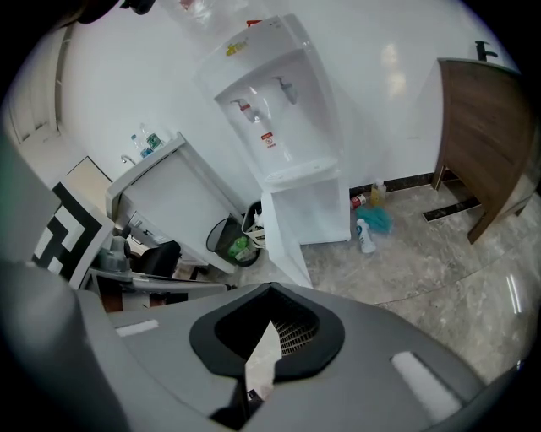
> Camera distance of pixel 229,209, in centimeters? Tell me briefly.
Roughly 90.9 centimeters from the viewpoint.
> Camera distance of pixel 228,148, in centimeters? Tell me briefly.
Roughly 59.8 centimeters from the viewpoint.
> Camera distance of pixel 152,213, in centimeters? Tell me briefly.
Roughly 45.0 centimeters from the viewpoint.
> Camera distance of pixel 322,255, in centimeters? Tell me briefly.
Roughly 60.7 centimeters from the viewpoint.
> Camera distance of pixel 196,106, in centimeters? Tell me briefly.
Roughly 43.1 centimeters from the viewpoint.
